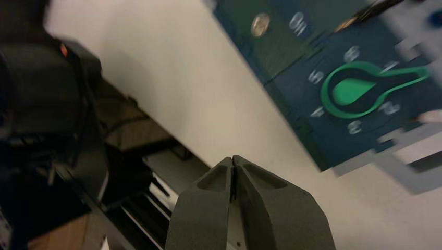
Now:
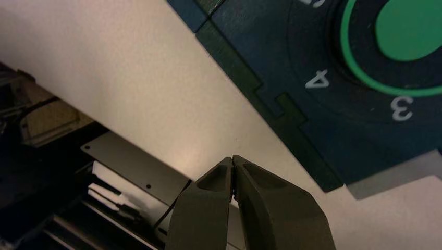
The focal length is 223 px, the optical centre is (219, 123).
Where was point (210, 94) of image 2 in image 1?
[256, 123]
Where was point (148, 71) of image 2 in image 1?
[217, 104]
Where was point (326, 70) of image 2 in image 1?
[322, 107]
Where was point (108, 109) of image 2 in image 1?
[183, 127]
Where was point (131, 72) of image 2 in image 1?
[205, 104]
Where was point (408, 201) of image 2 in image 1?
[390, 212]
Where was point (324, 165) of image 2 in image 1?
[321, 155]
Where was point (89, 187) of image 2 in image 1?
[150, 185]
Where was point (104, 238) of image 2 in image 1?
[157, 223]
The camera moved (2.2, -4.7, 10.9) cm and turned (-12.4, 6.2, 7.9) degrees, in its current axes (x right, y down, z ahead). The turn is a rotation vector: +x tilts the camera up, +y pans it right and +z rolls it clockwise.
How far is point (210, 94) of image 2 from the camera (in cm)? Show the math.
Same point in image 1: (256, 123)
Lens distortion: small
Without the rotation = (256, 123) rotated by (12.4, -6.2, -7.9) degrees = (228, 71)
Parallax in y = 71 - 94 = -23 px
Pixels from centre = 71 - 123 = -52 px
Depth = (focal length * move down - pixels from centre * move ahead) / parallax = (223 * (-4.7) - (-52) * 10.9) / (-23) = (-1048.1 - (-566.8)) / (-23) = -481.3 / (-23) = 20.9 cm
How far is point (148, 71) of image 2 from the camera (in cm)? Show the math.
Same point in image 1: (217, 104)
Lens distortion: small
Without the rotation = (217, 104) rotated by (12.4, -6.2, -7.9) degrees = (186, 56)
Parallax in x = 186 - 148 = 38 px
Pixels from centre = 186 - 219 = -33 px
Depth = (focal length * move right - pixels from centre * move ahead) / parallax = (223 * 2.2 - (-33) * 10.9) / 38 = (490.6 - (-359.7)) / 38 = 850.3 / 38 = 22.4 cm
